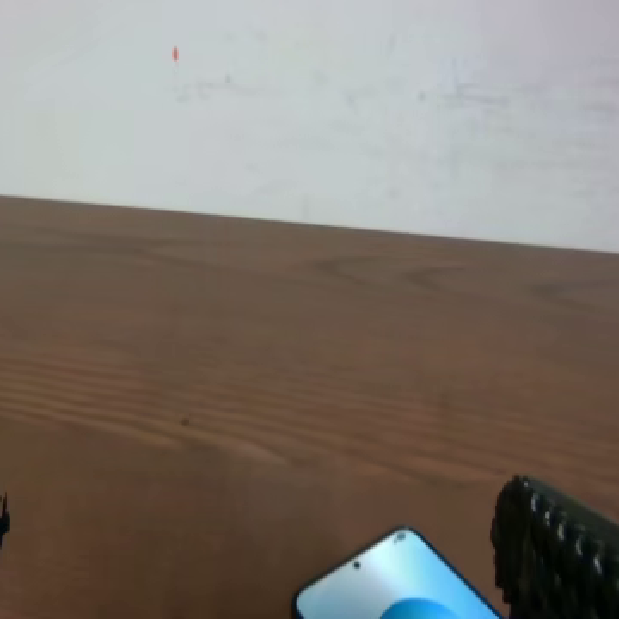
Question: The phone within 100 mm of the fingers' ends?
1: Yes 2: No
Answer: 2

